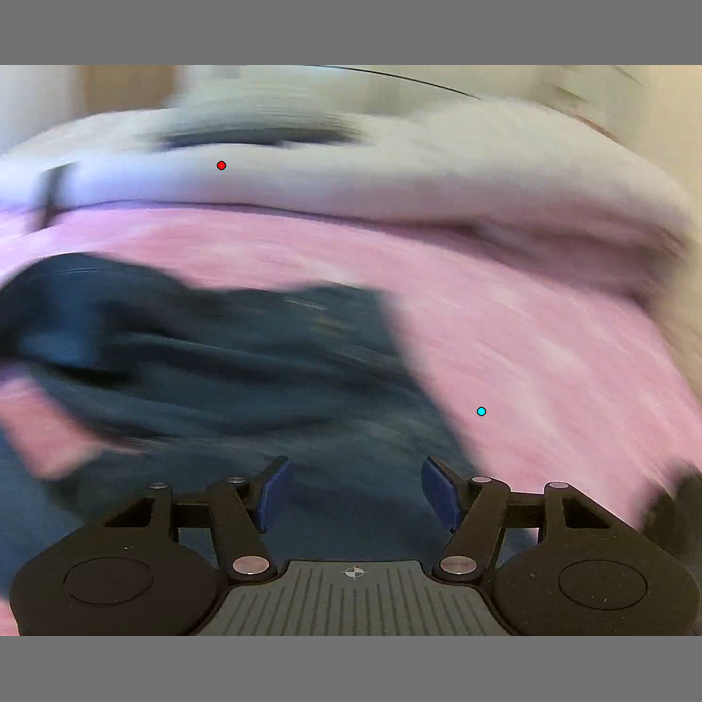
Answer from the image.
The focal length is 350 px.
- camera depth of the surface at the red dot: 20.4 inches
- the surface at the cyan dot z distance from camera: 14.1 inches
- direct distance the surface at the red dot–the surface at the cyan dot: 21.5 inches
